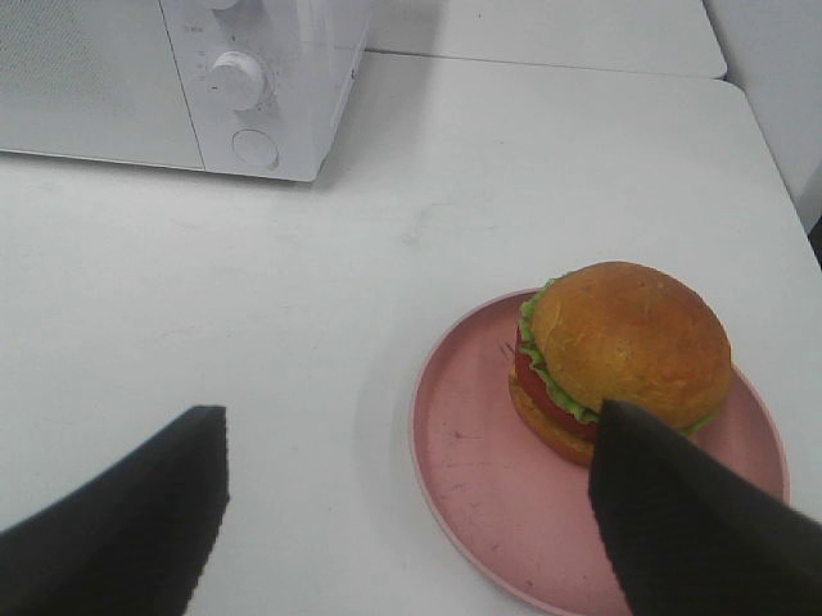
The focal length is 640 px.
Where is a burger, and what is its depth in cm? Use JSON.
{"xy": [622, 354], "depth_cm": 32.3}
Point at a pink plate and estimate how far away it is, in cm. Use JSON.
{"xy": [475, 475], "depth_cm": 37.6}
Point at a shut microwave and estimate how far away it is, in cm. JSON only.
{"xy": [258, 116], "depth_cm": 48.3}
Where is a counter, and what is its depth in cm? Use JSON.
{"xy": [258, 322], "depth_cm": 45.1}
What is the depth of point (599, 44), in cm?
71.7
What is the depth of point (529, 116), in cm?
62.5
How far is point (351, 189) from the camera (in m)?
0.547
